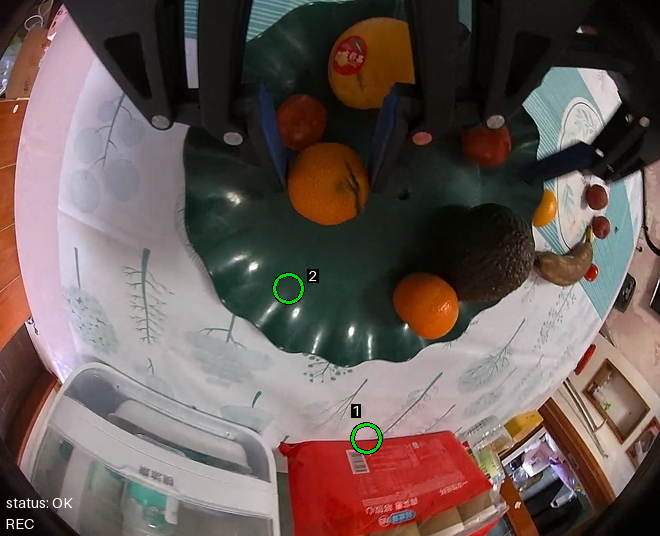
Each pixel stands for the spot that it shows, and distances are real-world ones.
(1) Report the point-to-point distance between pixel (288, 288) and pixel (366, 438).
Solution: My estimate is 27.2 centimeters.
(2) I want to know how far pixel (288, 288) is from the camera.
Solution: Looks like 15.2 centimeters.
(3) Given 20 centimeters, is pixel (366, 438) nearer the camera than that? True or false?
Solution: false
